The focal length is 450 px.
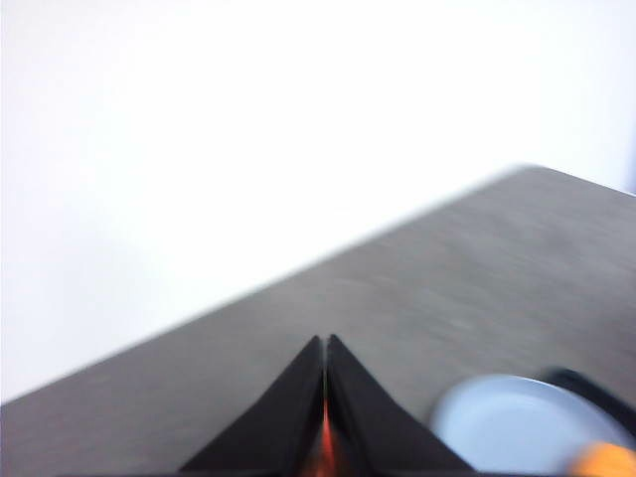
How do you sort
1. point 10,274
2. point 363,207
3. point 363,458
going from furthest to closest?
point 363,207 → point 10,274 → point 363,458

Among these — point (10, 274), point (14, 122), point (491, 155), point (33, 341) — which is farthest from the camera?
point (491, 155)

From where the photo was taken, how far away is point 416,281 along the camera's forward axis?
781 millimetres

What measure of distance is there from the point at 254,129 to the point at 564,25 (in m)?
0.766

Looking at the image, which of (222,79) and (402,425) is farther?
(222,79)

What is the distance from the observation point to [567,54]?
1.037m

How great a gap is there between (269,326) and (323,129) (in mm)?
336

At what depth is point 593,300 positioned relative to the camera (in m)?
0.707

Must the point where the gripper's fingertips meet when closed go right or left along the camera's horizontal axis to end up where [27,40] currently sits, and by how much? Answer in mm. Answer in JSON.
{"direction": "left", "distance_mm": 318}

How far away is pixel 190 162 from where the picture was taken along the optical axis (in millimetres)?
644

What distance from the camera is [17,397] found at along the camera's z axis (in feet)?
2.088

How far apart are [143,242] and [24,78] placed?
0.824 ft

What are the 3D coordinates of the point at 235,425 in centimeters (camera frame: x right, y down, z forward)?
(-1.6, 3.3, 7.9)

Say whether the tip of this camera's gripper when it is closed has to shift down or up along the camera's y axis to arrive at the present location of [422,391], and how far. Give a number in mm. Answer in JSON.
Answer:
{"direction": "down", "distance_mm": 169}

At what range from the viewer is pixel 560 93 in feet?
3.556

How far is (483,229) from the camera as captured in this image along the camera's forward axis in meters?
0.901

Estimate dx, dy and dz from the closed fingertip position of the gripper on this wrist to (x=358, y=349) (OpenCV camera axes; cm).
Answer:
(4.7, 13.2, 53.7)

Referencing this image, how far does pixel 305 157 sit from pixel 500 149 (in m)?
0.527

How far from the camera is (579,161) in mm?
1265

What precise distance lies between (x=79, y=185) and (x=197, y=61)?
219 millimetres

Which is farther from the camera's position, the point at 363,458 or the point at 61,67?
the point at 61,67

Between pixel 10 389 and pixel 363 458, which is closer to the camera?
pixel 363 458

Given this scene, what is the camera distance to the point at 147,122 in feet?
1.925

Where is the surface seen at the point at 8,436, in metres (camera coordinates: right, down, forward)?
(-0.411, 0.257, 0.583)

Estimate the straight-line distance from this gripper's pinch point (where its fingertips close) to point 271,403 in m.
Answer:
0.040

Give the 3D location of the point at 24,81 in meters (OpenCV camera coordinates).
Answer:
(-0.329, -0.172, 0.493)

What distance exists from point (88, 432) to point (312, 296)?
14.62 inches
